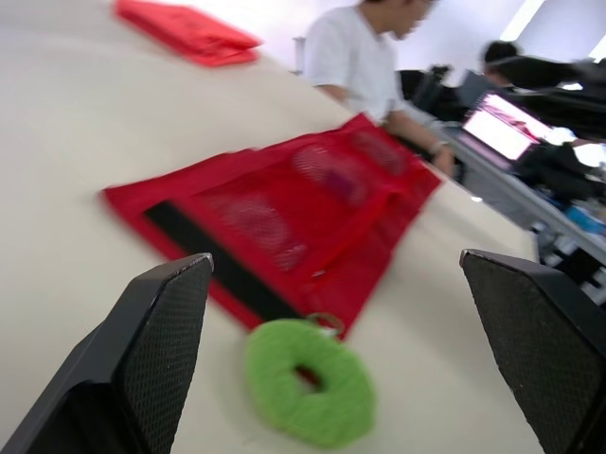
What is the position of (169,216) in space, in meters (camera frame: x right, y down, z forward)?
(-0.090, -0.008, 0.247)

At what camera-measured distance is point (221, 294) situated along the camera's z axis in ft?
0.72

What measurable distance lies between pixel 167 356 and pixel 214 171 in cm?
26.0

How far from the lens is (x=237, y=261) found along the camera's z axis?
0.800 feet

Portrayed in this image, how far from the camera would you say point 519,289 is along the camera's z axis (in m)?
0.07

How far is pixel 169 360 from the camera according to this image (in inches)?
2.82

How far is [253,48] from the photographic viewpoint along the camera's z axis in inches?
31.19

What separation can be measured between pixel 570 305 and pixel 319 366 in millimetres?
155

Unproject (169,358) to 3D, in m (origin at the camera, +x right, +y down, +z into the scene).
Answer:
(-0.026, 0.025, 0.071)

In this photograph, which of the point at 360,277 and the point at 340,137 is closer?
the point at 360,277

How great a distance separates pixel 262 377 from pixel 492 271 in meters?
0.13

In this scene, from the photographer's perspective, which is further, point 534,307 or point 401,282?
point 401,282

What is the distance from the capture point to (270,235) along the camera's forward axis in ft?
0.92

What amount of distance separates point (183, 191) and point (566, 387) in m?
0.26

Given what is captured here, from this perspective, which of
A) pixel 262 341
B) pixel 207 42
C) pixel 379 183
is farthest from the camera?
pixel 207 42

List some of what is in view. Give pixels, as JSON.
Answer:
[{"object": "ring", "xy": [309, 382]}]

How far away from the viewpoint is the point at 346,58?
1.00 m

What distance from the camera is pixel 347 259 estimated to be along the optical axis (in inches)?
12.35
